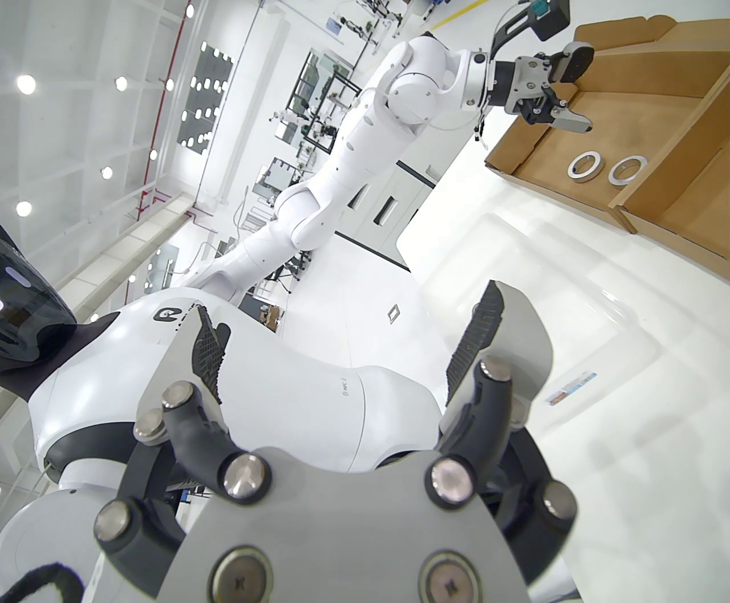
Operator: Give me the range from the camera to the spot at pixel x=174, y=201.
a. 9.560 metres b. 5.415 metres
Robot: b
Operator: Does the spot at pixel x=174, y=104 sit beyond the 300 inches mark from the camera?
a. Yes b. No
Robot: b
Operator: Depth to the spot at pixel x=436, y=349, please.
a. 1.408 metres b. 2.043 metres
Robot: a
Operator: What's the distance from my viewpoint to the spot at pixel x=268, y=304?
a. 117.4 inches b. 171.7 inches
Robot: b
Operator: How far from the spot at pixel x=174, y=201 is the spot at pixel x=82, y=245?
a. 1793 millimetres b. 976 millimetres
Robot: a
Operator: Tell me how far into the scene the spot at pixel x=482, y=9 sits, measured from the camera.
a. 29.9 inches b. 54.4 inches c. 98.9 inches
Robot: c
